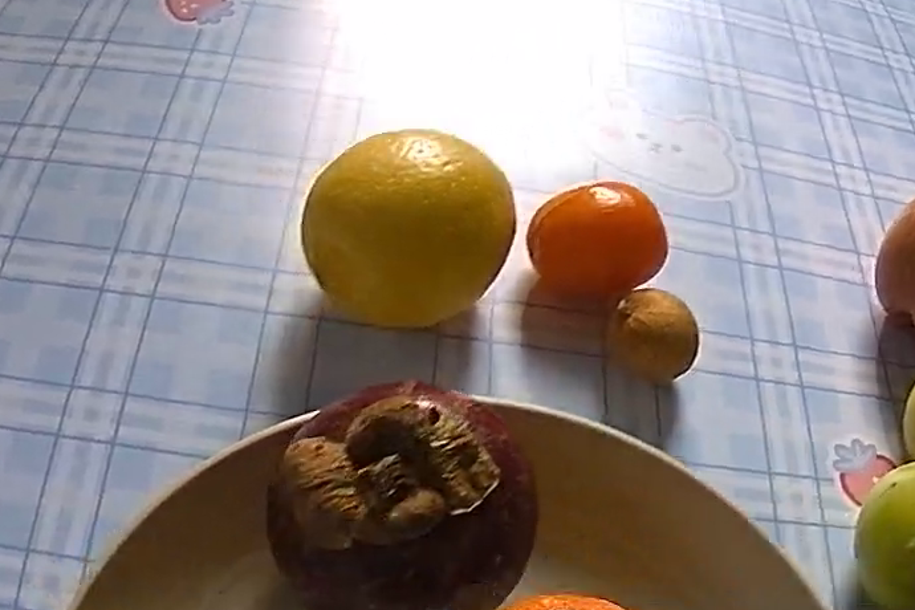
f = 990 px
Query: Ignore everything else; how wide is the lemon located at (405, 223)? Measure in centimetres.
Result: 5.8
